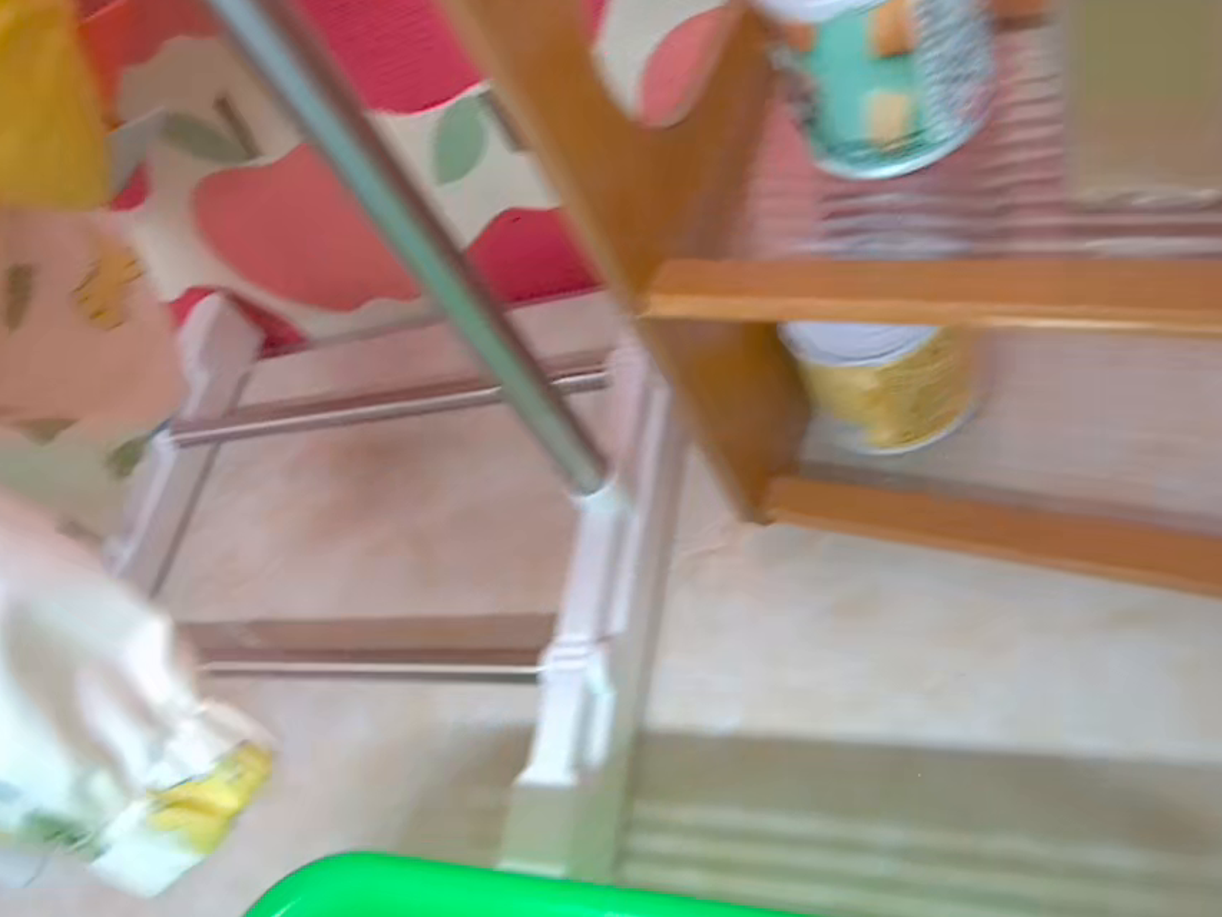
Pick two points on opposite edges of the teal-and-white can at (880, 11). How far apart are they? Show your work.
Real size ≈ 6.4 cm
Edges: (767, 17), (989, 6)
Size in pixels = √((989 - 767)² + (17 - 6)²) = 222 px
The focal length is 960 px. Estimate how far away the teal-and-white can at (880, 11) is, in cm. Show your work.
Distance from the camera = focal length · real size / size in pixels = 960 · 6.4 / 222 = 27.7 cm
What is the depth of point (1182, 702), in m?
0.350
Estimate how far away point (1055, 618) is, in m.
0.384
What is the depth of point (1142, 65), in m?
0.240
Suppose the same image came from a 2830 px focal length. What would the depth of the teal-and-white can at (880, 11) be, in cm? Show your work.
Distance from the camera = focal length · real size / size in pixels = 2830 · 6.4 / 222 = 81.6 cm
